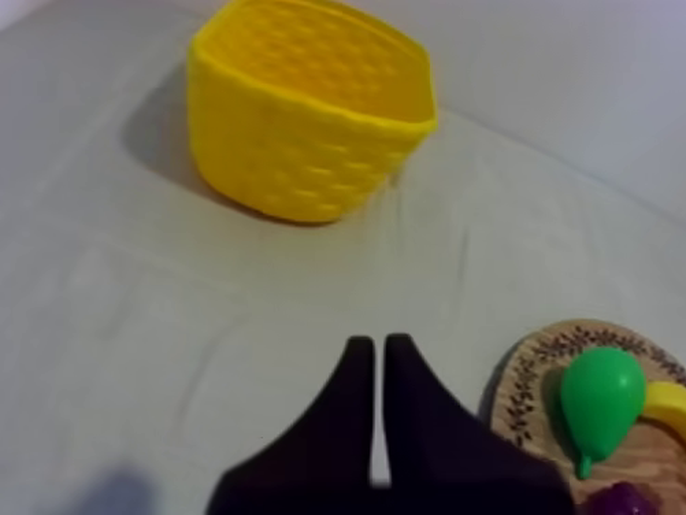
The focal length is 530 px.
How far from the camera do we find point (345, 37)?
0.510m

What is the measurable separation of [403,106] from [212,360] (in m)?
0.285

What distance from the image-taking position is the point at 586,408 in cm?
34.2

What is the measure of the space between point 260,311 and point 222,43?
22.3 centimetres

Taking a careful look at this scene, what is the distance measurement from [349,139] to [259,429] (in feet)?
0.651

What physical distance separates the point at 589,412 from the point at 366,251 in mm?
221

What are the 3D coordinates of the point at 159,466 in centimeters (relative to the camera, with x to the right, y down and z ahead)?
(-10.1, 11.3, 26.0)

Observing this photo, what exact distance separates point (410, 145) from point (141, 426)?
263 millimetres

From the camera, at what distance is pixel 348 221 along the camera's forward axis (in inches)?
18.30

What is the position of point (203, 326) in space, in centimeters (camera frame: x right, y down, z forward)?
(-9.2, 4.5, 33.7)

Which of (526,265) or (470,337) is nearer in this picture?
(470,337)

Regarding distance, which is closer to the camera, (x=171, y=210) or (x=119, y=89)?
(x=171, y=210)

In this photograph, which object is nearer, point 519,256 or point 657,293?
point 519,256

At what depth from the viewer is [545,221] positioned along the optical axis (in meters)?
0.577

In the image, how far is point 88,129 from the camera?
44.0 centimetres

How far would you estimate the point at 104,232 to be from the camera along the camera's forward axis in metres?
0.365

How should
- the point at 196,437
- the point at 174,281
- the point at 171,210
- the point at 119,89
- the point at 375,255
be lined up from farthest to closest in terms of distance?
the point at 119,89
the point at 375,255
the point at 171,210
the point at 174,281
the point at 196,437

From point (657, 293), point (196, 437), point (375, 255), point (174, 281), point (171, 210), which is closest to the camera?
point (196, 437)

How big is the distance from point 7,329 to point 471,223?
425 mm

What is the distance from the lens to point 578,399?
348mm

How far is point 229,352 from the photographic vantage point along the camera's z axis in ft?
1.082

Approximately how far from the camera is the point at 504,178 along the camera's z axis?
0.616 metres

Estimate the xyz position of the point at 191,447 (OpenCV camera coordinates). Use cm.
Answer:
(-8.6, 10.5, 27.4)
